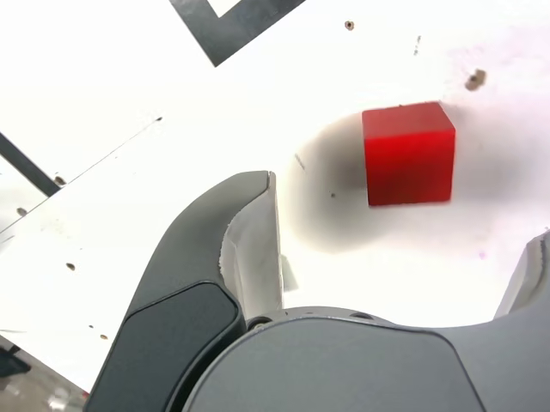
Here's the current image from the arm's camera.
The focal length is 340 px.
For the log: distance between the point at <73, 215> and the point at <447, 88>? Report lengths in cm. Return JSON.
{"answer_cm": 28.7}
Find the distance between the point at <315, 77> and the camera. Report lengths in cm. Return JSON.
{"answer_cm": 18.2}
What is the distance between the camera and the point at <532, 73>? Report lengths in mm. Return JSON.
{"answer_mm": 162}
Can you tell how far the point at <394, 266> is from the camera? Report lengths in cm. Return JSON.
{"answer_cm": 24.7}
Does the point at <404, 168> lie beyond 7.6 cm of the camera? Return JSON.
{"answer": true}
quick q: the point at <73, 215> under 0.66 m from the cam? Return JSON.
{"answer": true}
